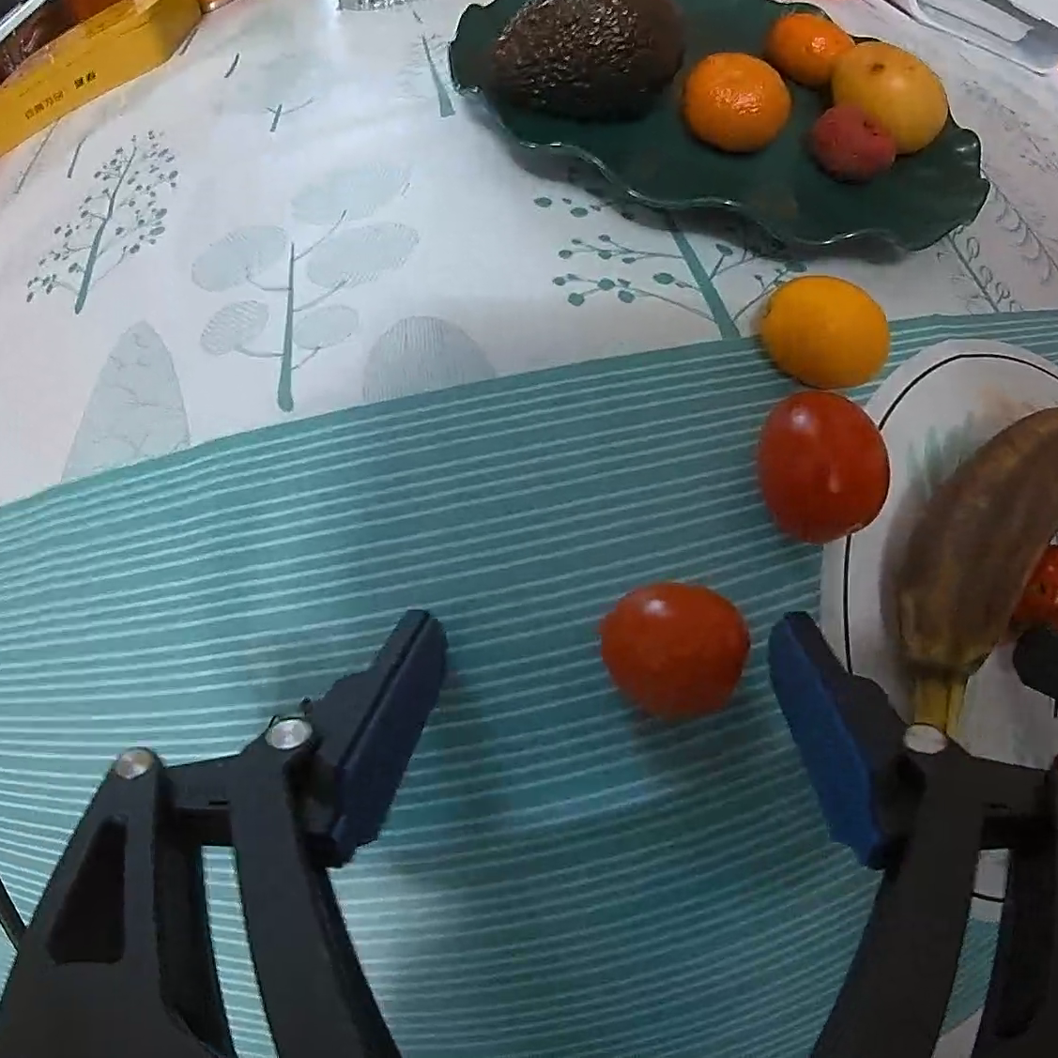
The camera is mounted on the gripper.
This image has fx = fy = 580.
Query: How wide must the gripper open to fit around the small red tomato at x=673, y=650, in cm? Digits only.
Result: 3.0
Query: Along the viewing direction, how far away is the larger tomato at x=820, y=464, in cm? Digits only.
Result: 12.1
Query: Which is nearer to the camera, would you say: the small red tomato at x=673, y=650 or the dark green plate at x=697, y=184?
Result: small red tomato
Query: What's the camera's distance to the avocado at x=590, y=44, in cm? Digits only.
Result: 15.5
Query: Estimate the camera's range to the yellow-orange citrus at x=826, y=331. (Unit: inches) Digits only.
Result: 5.4
